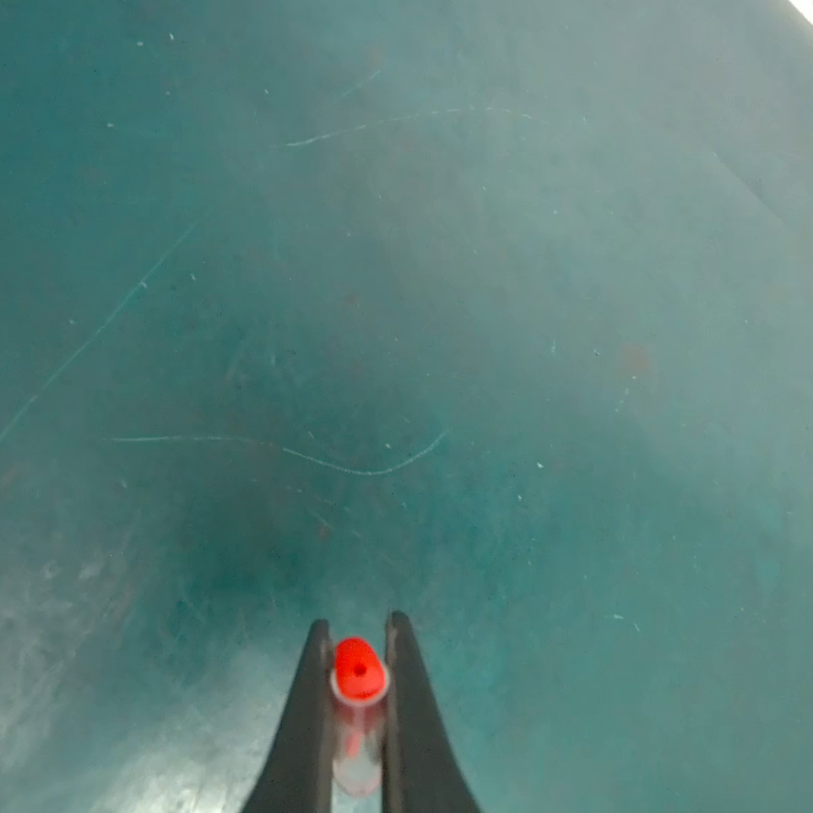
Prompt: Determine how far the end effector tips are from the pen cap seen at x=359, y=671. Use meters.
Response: Distance from the claw tips to the pen cap seen at x=359, y=671 is estimated at 0.019 meters.

